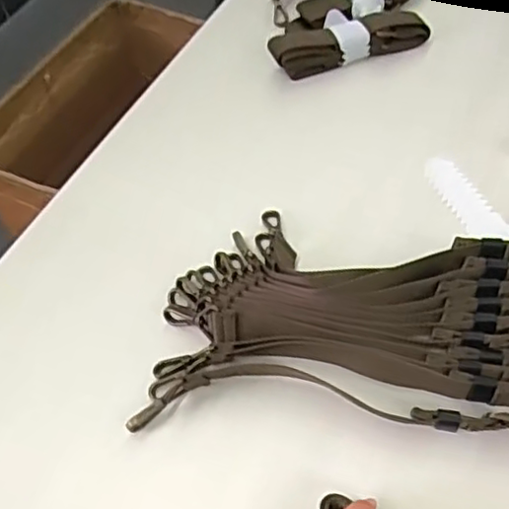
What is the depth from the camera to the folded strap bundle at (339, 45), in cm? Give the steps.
Edge pixels: (274, 60), (423, 20)
True span across the view ≈ 18.9 cm
Span in pixels = √((423 − 274)² + (60 − 20)²) = 154 px
Focal length ≈ 640 px
Depth = focal length × true span / span in pixels = 640 × 18.9 / 154 = 78.5 cm
